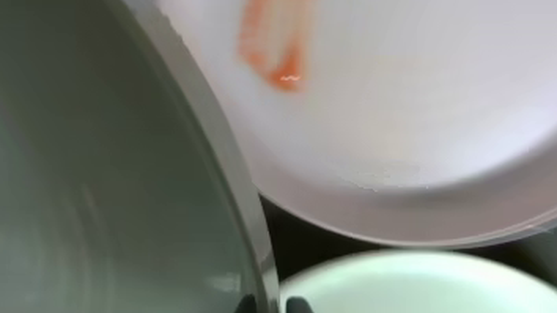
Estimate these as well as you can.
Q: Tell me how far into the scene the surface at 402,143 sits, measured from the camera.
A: 19.5 cm
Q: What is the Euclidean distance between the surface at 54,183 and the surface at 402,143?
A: 13.0 cm
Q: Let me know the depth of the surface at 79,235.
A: 10.7 cm
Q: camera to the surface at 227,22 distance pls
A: 19.2 cm
